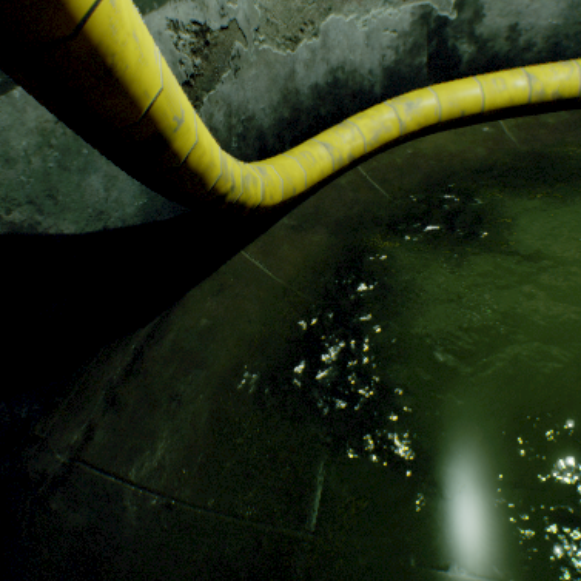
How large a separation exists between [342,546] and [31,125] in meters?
2.72

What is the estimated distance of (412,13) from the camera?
4.56 metres

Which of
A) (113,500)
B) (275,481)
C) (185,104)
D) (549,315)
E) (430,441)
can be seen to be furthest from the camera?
(549,315)

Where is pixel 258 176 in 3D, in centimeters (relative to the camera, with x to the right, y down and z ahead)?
(-24, -83, 344)

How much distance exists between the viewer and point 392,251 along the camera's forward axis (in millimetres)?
4247

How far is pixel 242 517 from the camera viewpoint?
9.20 feet

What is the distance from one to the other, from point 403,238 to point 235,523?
263cm

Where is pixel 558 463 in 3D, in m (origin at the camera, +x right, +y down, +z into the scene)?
(1.43, 0.90, 2.96)

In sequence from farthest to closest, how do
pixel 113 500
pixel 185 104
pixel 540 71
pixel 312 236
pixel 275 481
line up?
pixel 540 71 > pixel 312 236 > pixel 275 481 > pixel 113 500 > pixel 185 104

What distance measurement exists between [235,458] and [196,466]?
22 cm

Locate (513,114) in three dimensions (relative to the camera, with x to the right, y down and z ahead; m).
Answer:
(2.35, -1.87, 5.17)

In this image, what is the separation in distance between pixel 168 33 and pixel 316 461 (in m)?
2.92

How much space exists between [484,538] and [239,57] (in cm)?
356

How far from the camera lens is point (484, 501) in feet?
9.38

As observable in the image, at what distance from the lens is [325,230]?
444 centimetres

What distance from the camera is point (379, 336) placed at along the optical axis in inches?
149

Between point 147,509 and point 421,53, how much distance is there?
15.2 ft

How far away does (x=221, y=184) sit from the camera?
8.69 feet

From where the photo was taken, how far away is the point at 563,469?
2.93m

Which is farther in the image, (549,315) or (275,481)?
(549,315)

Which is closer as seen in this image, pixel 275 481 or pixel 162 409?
pixel 275 481

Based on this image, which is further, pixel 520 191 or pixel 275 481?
pixel 520 191

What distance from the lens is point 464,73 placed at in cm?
511
